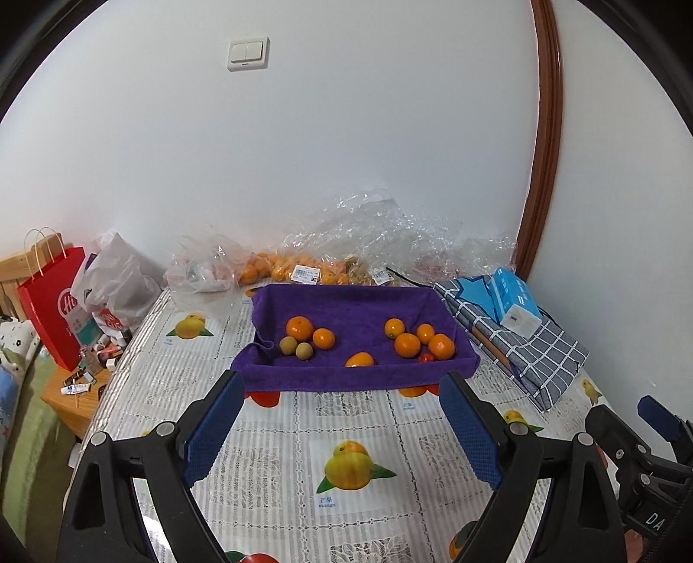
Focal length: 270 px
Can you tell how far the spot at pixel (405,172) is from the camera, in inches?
22.5 in
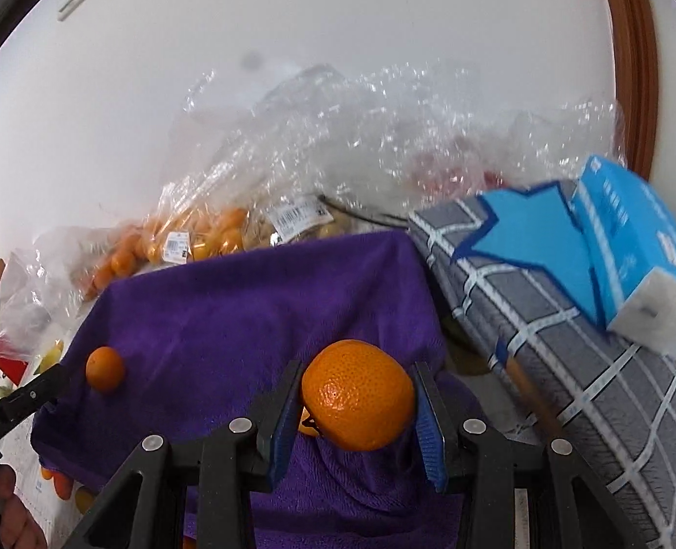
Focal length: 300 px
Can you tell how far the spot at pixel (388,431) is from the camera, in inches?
3.6 in
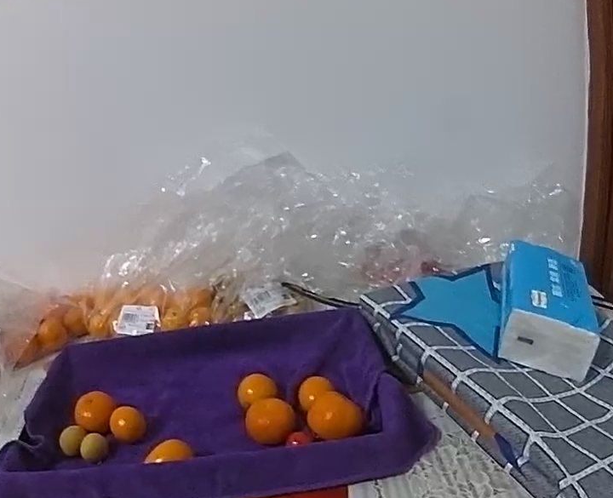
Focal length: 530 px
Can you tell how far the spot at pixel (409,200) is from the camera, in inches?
26.7 in
